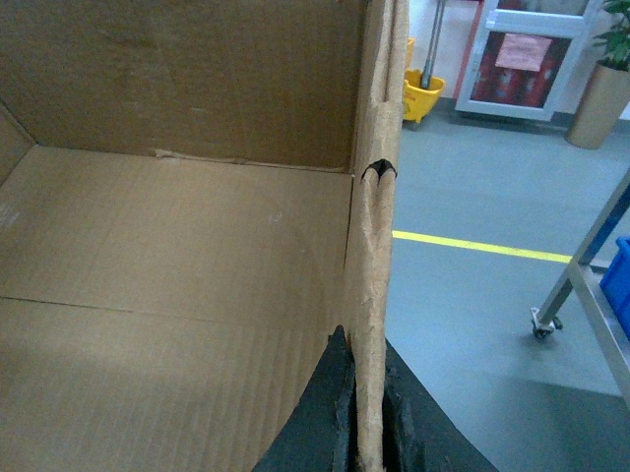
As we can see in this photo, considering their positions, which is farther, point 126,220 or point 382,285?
point 126,220

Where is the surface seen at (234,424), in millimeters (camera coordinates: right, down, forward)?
(-52, 107, 233)

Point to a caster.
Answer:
[542,326]

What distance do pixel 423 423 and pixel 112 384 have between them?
0.24 metres

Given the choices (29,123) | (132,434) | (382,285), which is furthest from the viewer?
(29,123)

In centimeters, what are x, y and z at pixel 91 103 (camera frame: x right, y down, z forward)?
(-18.0, -11.0, 30.6)

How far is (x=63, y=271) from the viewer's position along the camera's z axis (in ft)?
0.95

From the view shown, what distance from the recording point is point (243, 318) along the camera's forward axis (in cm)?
26.9

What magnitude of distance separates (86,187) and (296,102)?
19.5cm

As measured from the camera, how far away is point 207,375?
249 mm

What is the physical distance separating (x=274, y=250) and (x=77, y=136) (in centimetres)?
20.6

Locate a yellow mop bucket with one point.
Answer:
(432, 93)

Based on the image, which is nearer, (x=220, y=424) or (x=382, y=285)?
(x=382, y=285)

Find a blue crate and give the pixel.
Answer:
[619,280]

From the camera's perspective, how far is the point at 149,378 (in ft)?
0.81

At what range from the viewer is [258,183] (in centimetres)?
33.0

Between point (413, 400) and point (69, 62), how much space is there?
317 mm

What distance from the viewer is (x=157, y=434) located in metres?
0.23

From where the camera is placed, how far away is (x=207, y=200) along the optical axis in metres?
0.32

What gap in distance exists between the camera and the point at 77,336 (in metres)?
0.26
